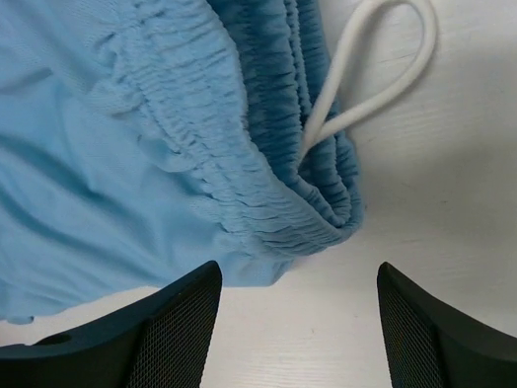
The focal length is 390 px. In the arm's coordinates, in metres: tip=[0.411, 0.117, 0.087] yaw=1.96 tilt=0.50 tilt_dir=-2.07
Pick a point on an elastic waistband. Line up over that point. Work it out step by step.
Elastic waistband: at (284, 182)
Where the gripper would land: (324, 229)
Gap right in the image ≈ -0.019 m
Gap up in the image ≈ 0.021 m
Image right, in the arm's axes = (cos(yaw), sin(yaw)) = (cos(1.96), sin(1.96)) = (-0.379, 0.925)
Image up, in the arm's axes = (-sin(yaw), cos(yaw)) = (-0.925, -0.379)
Move = gap right × image right + gap up × image up = -0.019 × (-0.379, 0.925) + 0.021 × (-0.925, -0.379) = (-0.012, -0.026) m
New position = tip + move = (0.411, 0.117) + (-0.012, -0.026) = (0.399, 0.091) m
Distance to move = √((-0.012)² + (-0.026)²) = 0.029 m
Lined up already (within 0.02 m)? 0.029 ≥ 0.02, so no
